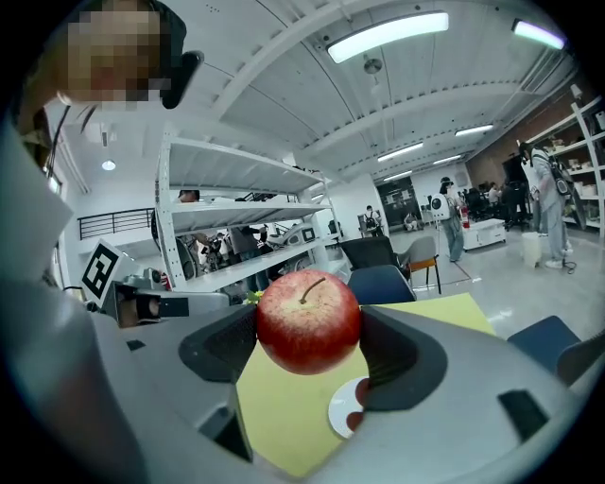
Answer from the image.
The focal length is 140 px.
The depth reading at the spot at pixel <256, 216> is 4.5 ft.
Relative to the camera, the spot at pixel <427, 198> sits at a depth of 14.4 ft.
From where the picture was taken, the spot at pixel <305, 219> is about 8.1 ft away.
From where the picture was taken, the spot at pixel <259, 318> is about 0.3 ft away.
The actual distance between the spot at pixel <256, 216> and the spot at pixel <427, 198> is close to 20.1 ft.
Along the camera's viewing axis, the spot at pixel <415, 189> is 15.2 ft out.
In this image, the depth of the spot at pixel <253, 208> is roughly 3.2 ft.
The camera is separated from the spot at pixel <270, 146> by 6.8 ft.
